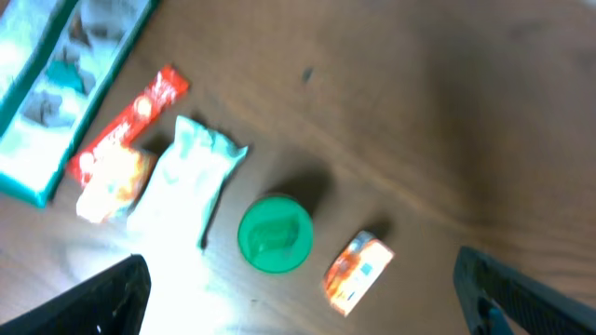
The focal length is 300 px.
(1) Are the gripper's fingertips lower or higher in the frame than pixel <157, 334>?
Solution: higher
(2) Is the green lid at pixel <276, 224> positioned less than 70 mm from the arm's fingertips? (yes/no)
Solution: no
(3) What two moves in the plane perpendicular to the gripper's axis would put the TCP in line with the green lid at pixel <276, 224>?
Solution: left: 17 mm; down: 81 mm
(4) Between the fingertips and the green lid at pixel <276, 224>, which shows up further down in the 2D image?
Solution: the fingertips
